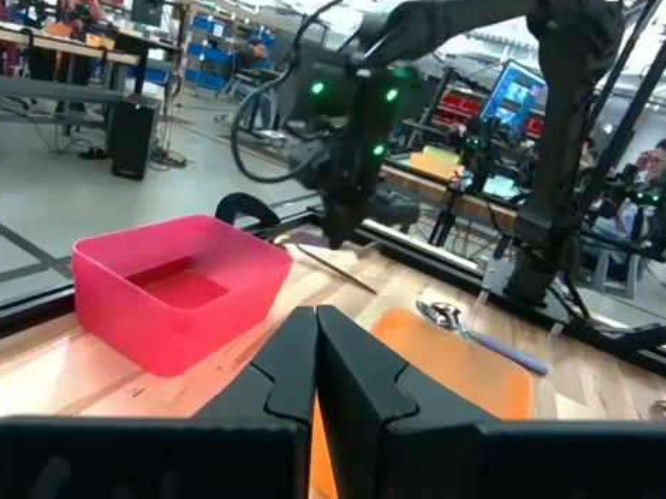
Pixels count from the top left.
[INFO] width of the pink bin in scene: 18.2 cm
